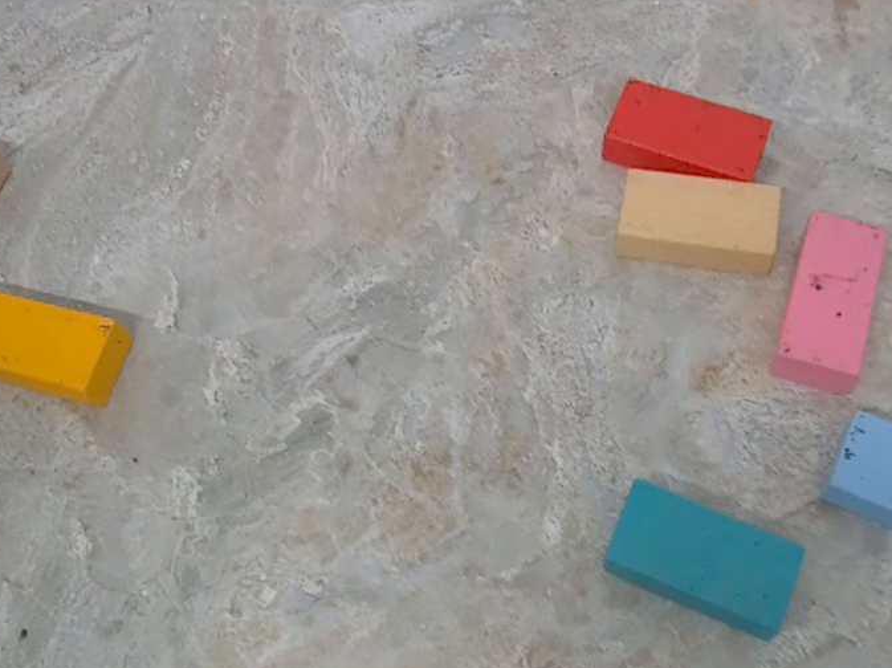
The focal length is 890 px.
**So how far is the pink block @ x=830, y=302 from the red block @ x=684, y=130?**
9.0 centimetres

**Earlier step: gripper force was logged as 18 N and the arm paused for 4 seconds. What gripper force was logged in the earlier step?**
18 N

**Give me a length estimate for the teal block @ x=704, y=558.**
6.0 centimetres

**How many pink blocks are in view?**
There is one pink block.

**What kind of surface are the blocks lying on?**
A mottled grey, stone-like surface

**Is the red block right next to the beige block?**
Yes, the red block is right next to the beige one.

